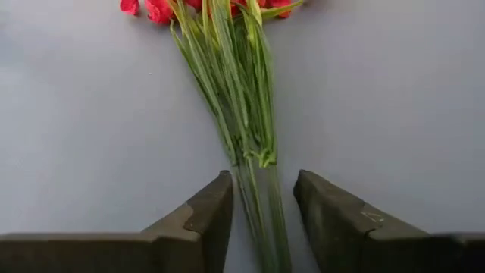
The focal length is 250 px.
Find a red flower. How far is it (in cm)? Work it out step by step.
Pixel: (161, 12)
Edges: (148, 12), (173, 12)
Span in pixels = 173 - 148 = 25 px
True span ≈ 1.5 cm
Depth = focal length · true span / span in pixels = 250 · 1.5 / 25 = 15.0 cm
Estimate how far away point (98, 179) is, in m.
0.11
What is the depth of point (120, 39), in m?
0.15
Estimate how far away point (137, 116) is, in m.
0.12
